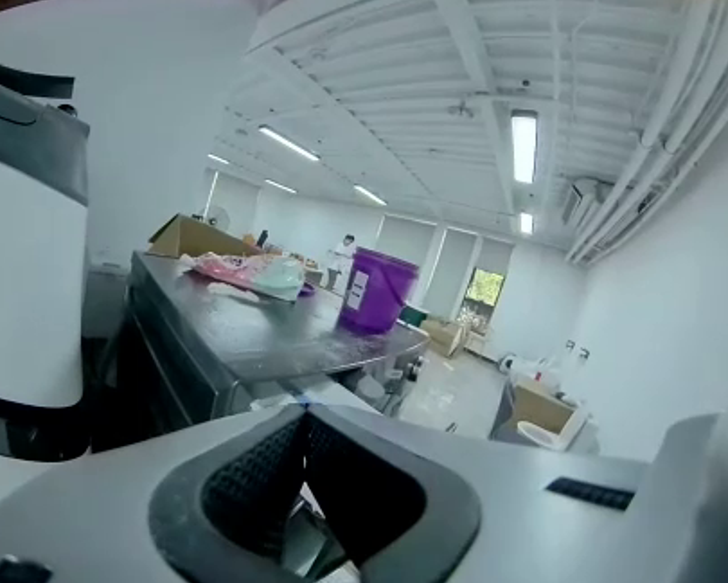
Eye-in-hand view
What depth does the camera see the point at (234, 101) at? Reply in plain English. Depth: 2.68 m.
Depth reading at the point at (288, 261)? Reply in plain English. About 0.60 m.
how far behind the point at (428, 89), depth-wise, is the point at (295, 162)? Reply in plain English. The point at (295, 162) sits 1.96 m further back.
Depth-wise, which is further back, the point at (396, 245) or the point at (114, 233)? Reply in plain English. Farther: the point at (396, 245)
